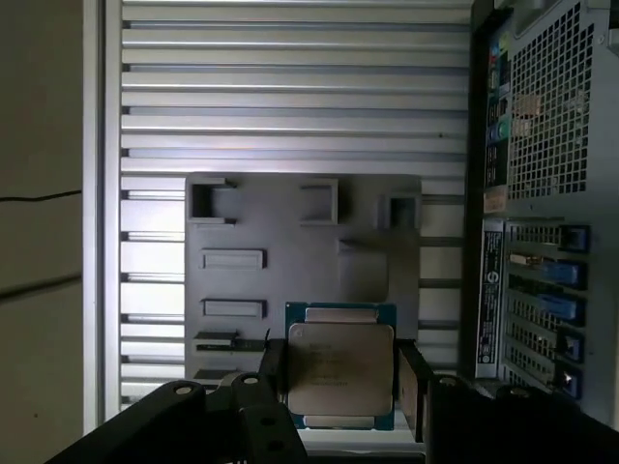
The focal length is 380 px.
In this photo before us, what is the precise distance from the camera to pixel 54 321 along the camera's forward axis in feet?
3.968

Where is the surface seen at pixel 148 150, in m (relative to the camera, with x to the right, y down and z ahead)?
(-0.153, -0.082, 0.360)

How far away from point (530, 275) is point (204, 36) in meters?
0.351

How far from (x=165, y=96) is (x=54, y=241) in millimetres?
1082

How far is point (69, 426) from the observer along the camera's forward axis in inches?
48.78

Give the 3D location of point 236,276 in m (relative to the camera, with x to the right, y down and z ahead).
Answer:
(-0.069, 0.037, 0.355)

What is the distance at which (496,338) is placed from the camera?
338 mm

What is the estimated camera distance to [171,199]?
0.361m

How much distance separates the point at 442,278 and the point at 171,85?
313 millimetres

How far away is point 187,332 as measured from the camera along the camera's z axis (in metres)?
0.357

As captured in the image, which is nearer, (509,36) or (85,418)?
(509,36)

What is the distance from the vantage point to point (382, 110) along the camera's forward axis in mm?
354

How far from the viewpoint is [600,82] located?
0.658ft

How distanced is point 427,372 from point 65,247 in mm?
1341

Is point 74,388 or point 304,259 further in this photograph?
point 74,388

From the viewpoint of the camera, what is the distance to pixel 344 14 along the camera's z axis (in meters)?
0.352

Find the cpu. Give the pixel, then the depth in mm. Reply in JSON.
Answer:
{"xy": [340, 365], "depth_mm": 155}

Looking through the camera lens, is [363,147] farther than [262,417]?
Yes
